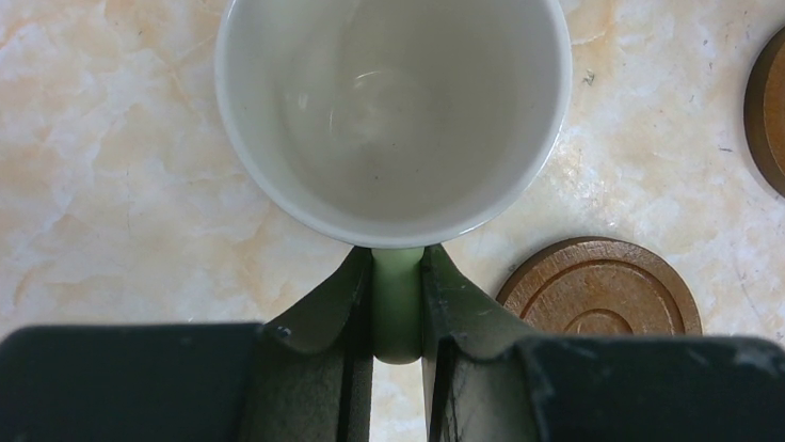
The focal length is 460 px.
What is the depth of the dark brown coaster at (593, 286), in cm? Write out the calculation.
Physical size: about 9.2 cm
Edges: (503, 286), (686, 286)
Size in pixels = 686 - 503 = 183 px
Distance = focal length * physical size / size in pixels = 460 * 9.2 / 183 = 23.1 cm
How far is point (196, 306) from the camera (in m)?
0.207
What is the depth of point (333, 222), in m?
0.106
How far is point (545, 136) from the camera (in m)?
0.102
